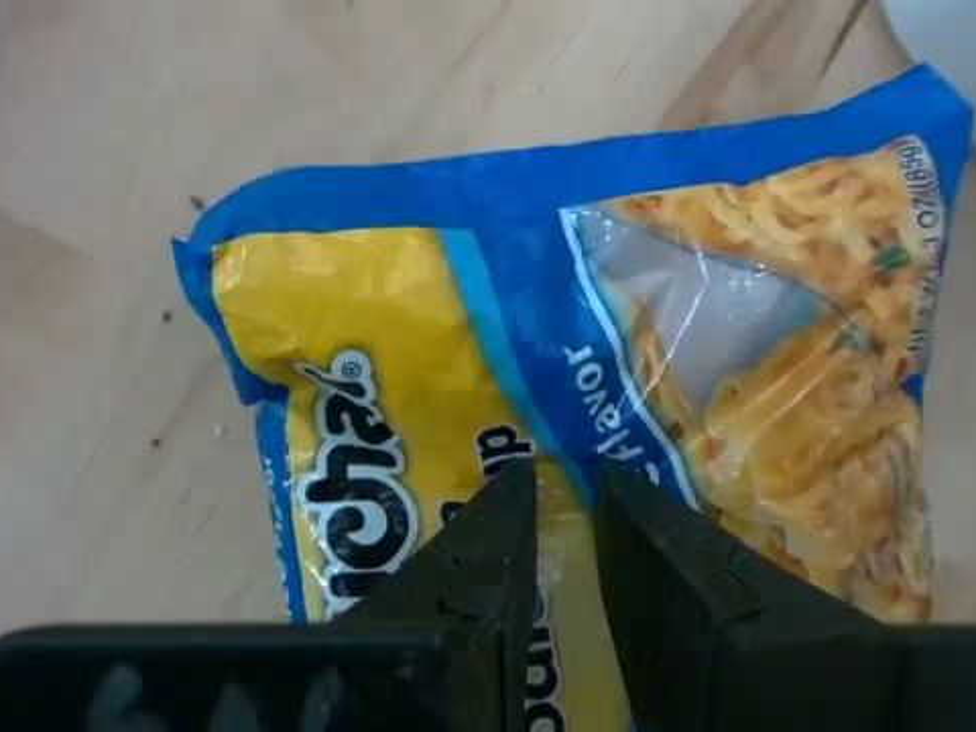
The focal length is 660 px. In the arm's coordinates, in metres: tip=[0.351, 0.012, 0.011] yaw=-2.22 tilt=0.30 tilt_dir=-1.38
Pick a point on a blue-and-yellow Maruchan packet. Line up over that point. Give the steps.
Blue-and-yellow Maruchan packet: pixel (745, 409)
Spot straight below the gripper: (566, 487)
Offset right in the picture: about 0.021 m
Offset up in the picture: about 0.015 m
Picture right, in the arm's axes = (cos(yaw), sin(yaw)) = (cos(-2.22), sin(-2.22)) = (-0.605, -0.797)
Picture up, in the arm's axes = (-sin(yaw), cos(yaw)) = (0.797, -0.605)
Move = offset right * picture right + offset up * picture up = 0.021 * (-0.605, -0.797) + 0.015 * (0.797, -0.605) = (-0.001, -0.026) m
New position = tip + move = (0.351, 0.012) + (-0.001, -0.026) = (0.350, -0.014) m
Length of the move = sqrt((-0.001)^2 + (-0.026)^2) = 0.026 m
Already lined up (within 0.02 m)? 0.026 >= 0.02, so no
